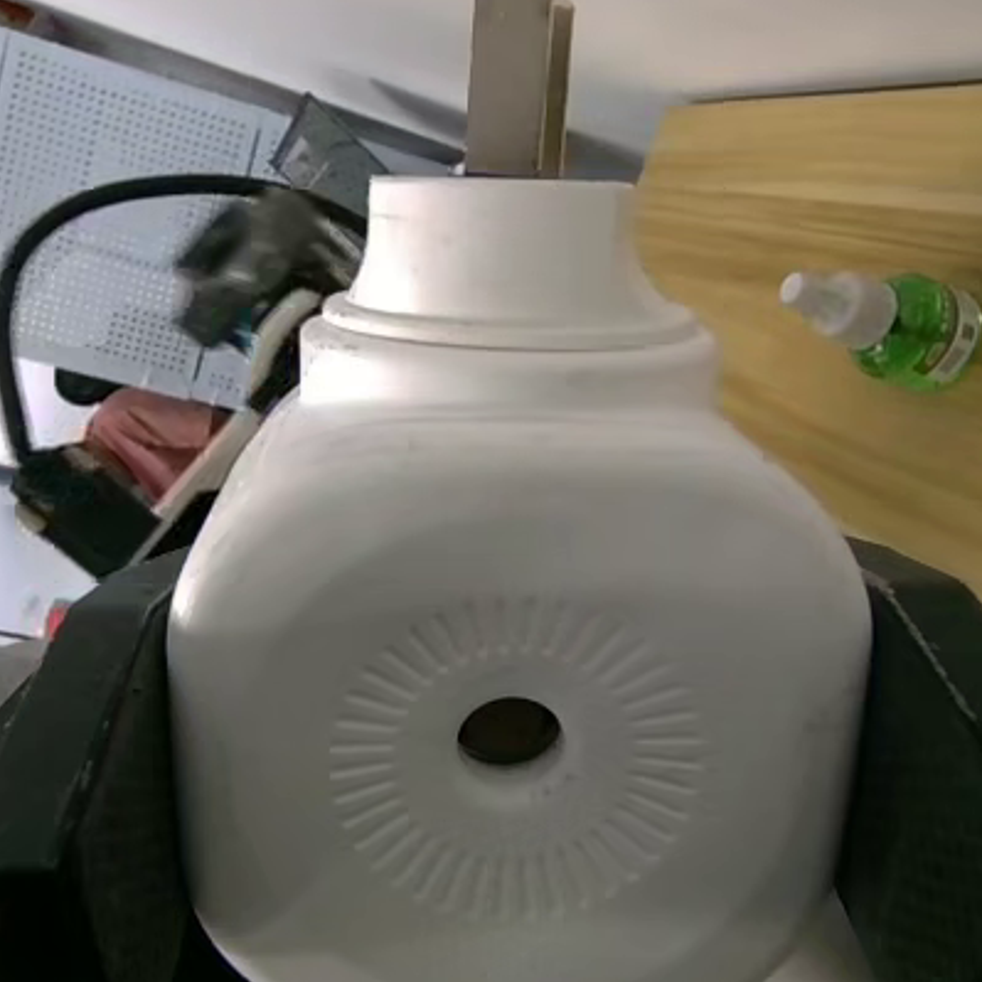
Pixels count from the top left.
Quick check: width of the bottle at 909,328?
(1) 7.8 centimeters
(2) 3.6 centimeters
(2) 3.6 centimeters
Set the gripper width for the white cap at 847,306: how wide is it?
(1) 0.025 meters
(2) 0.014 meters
(1) 0.025 meters
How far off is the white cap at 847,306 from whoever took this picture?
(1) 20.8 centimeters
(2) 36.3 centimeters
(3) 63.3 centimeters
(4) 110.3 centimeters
(2) 36.3 centimeters
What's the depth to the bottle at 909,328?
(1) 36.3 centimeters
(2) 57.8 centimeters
(1) 36.3 centimeters
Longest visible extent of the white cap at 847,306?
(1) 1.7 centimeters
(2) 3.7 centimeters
(2) 3.7 centimeters
